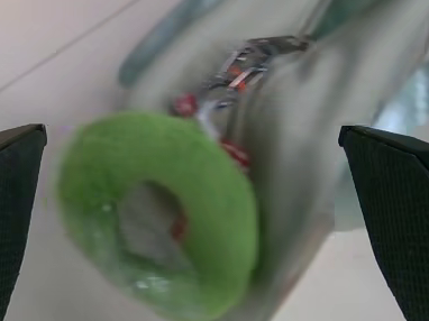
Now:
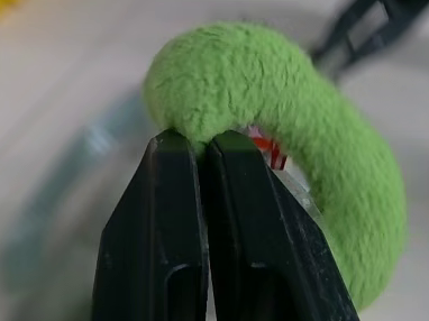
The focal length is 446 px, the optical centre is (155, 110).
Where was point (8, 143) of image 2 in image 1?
[127, 4]
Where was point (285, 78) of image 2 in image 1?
moved
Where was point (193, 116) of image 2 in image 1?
moved
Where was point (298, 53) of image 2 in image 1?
moved
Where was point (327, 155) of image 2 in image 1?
moved
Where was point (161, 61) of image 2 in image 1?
moved
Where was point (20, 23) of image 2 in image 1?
out of view
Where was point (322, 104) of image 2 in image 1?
moved
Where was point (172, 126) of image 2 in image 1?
on the gripper
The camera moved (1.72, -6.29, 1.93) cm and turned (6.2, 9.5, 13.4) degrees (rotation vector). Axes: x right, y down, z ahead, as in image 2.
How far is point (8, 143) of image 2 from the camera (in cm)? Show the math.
Same point in image 1: (127, 4)
Lens distortion: small
Without the rotation = (127, 4) rotated by (-6.2, -9.5, -13.4) degrees = (34, 69)
Parallax in y = 69 - 143 = -74 px
Pixels from centre = 69 - 110 = -41 px
Depth = (focal length * move down - pixels from centre * move ahead) / parallax = (446 * (-6.29) - (-41) * 1.93) / (-74) = (-2805.34 - (-79.13)) / (-74) = -2726.21 / (-74) = 36.8 cm
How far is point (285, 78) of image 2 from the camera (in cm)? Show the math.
Same point in image 1: it moved, so can't triangulate
Depth ≈ 10.0 cm
